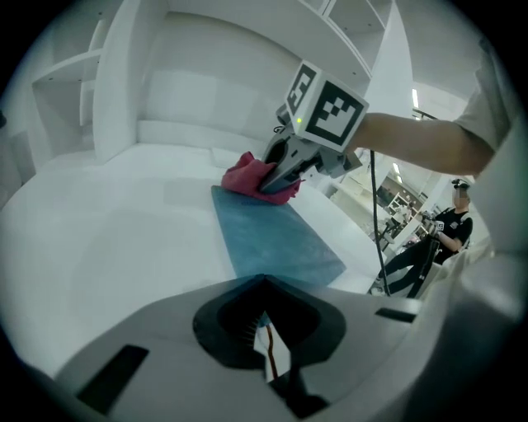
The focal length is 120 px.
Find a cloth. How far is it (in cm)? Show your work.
Position in the image: (248, 175)
Endpoints: (254, 197), (270, 163)
Apparent span = sqrt((270 - 254)^2 + (197 - 163)^2) = 38 px
Physical span: about 6.3 cm
Distance = focal length * physical span / apparent span = 120 * 6.3 / 38 = 19.9 cm
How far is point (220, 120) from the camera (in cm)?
41.1
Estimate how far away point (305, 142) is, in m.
0.137
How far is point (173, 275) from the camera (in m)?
0.091
